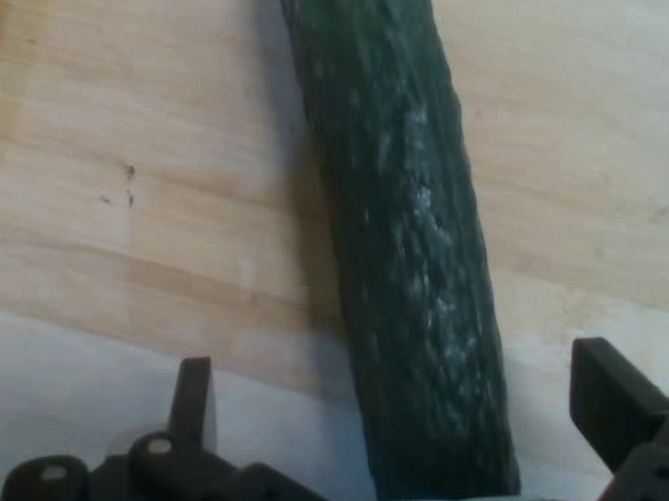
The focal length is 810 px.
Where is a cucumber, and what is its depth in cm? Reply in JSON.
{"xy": [381, 107], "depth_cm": 18.7}
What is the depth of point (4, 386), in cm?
22.8
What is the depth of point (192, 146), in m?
0.23
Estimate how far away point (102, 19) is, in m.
0.24
